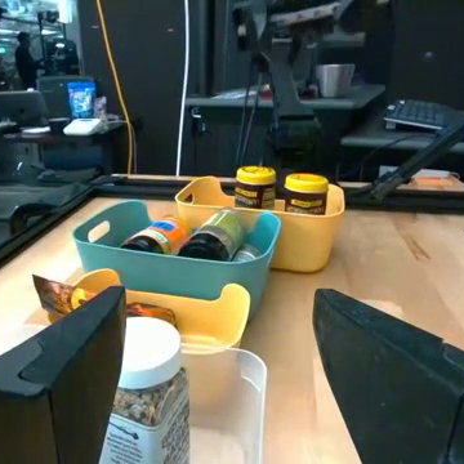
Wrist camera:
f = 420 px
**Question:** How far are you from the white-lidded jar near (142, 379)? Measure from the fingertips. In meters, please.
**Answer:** About 0.106 meters.

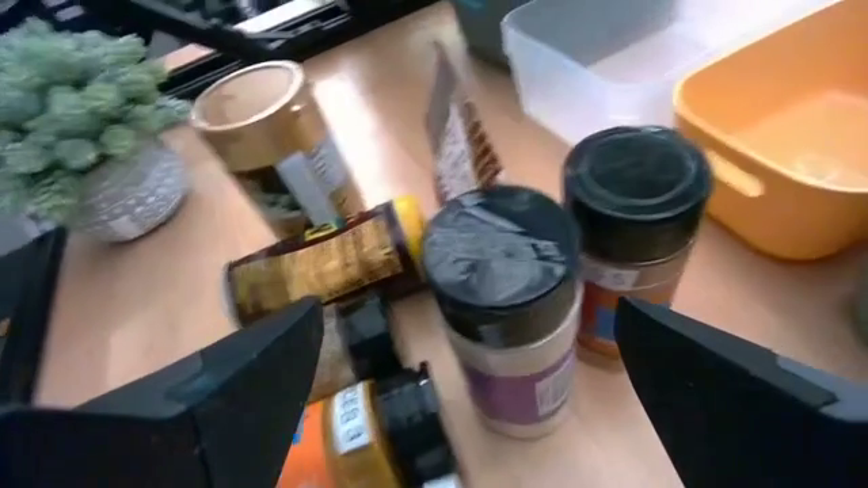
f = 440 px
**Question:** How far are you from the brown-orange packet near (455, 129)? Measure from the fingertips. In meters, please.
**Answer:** About 0.099 meters.

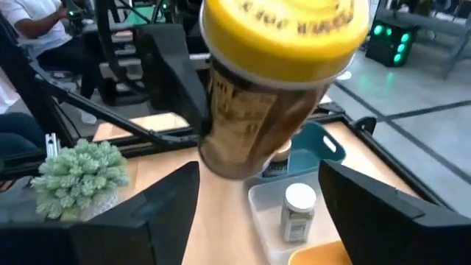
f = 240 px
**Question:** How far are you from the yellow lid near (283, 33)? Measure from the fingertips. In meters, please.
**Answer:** About 0.067 meters.

